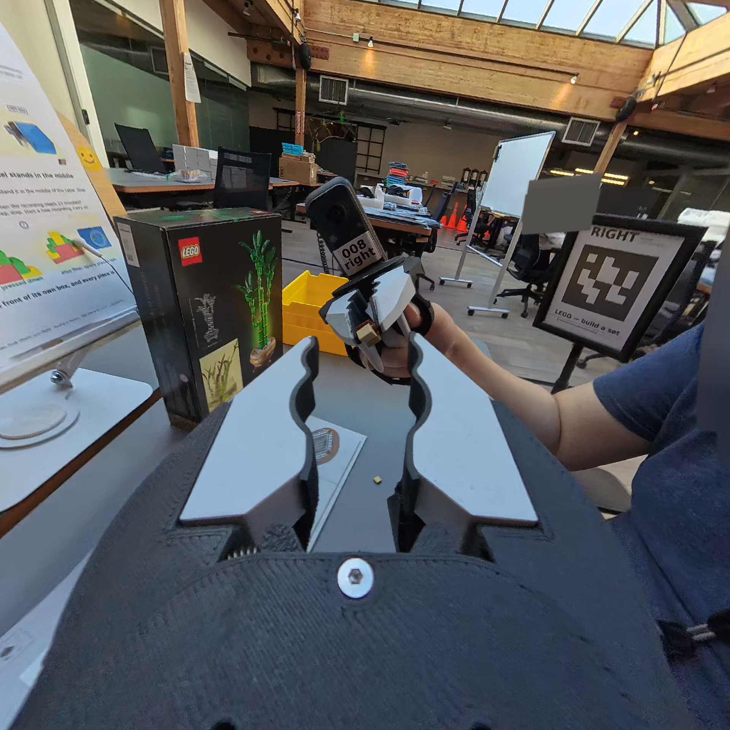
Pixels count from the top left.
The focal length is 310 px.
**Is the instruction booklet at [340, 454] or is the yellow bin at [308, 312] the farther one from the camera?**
yellow bin

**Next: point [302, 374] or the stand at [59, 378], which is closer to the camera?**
point [302, 374]

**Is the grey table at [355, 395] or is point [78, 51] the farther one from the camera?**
point [78, 51]

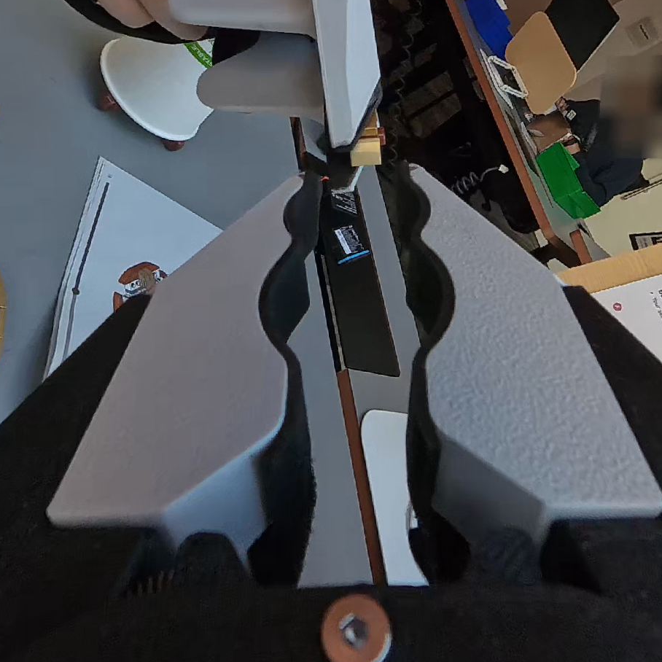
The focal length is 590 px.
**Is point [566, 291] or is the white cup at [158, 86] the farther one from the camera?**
white cup at [158, 86]

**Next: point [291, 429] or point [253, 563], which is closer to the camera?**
point [291, 429]

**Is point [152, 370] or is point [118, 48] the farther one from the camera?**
point [118, 48]

